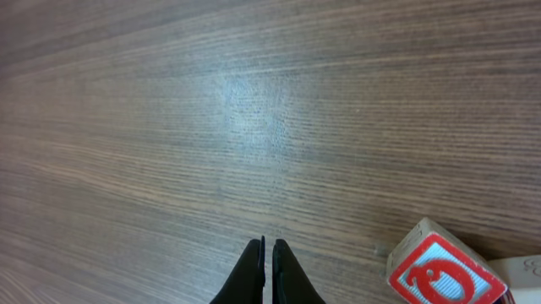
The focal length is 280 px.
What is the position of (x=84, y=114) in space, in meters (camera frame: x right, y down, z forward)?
(-0.172, -0.035, 0.255)

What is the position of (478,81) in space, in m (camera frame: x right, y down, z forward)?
(0.097, -0.032, 0.125)

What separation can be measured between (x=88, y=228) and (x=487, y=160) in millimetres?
302

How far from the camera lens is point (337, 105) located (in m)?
0.153

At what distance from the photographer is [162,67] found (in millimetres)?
212

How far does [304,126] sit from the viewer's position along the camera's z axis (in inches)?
6.36

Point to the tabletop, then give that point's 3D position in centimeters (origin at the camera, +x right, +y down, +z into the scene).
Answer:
[254, 110], at (-0.9, -2.6, 17.6)

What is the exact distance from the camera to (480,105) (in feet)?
0.409

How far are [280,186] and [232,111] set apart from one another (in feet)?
0.193

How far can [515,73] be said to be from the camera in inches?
4.71

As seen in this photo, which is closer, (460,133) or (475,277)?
(475,277)

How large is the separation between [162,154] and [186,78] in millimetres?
60

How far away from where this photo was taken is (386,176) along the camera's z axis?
0.142 m

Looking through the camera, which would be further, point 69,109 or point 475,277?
point 69,109

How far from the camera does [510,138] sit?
0.394 ft

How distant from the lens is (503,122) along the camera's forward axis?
0.121 m

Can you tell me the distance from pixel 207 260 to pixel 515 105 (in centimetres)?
19.3
